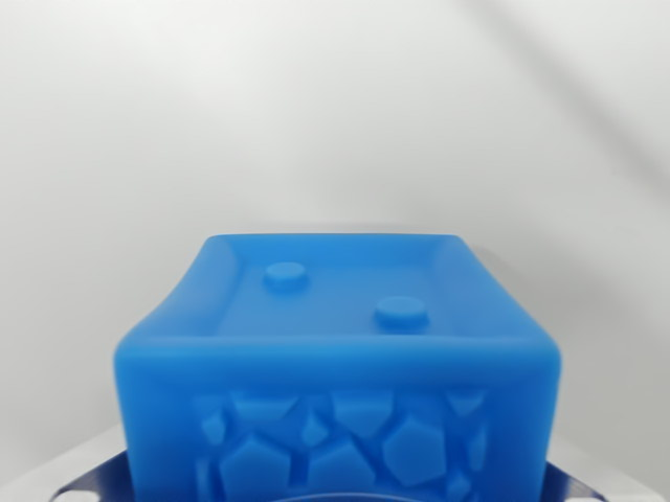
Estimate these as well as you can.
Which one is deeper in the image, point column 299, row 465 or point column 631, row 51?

point column 631, row 51

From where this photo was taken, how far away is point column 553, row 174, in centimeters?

12.1 centimeters

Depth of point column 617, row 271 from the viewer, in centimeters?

12.8 centimeters

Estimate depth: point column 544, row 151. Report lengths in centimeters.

12.0 centimeters

